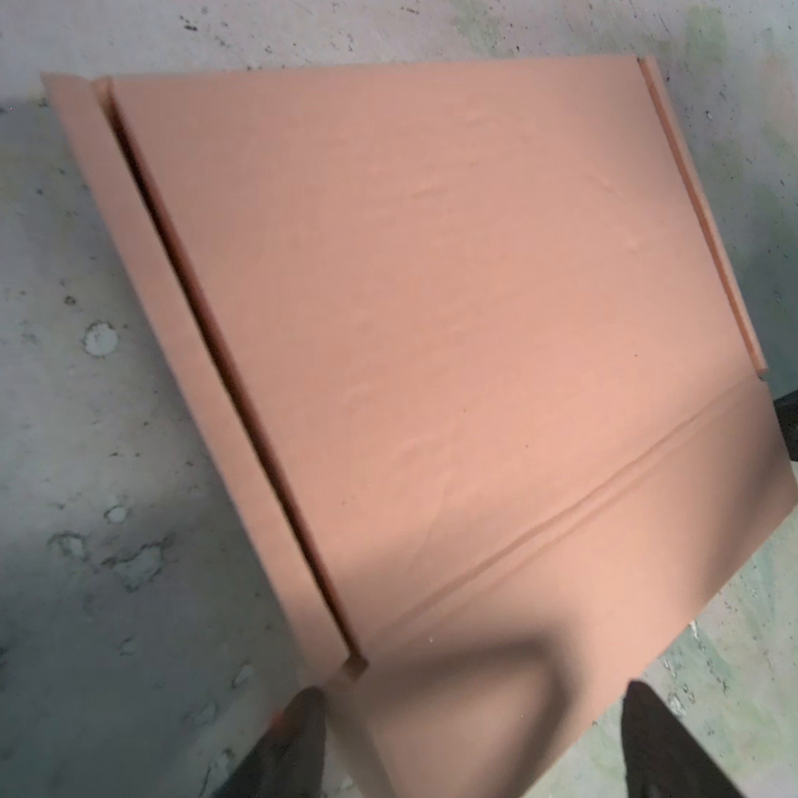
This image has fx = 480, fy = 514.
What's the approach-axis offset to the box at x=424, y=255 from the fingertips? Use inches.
Around 1.9 inches.
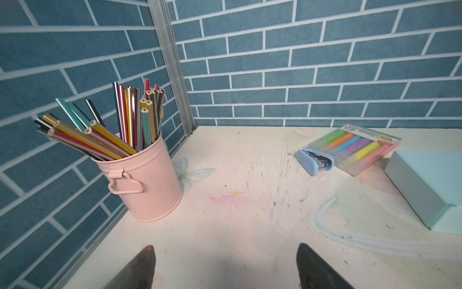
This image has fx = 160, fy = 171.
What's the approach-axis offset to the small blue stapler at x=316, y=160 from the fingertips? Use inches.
Around 7.9 inches.
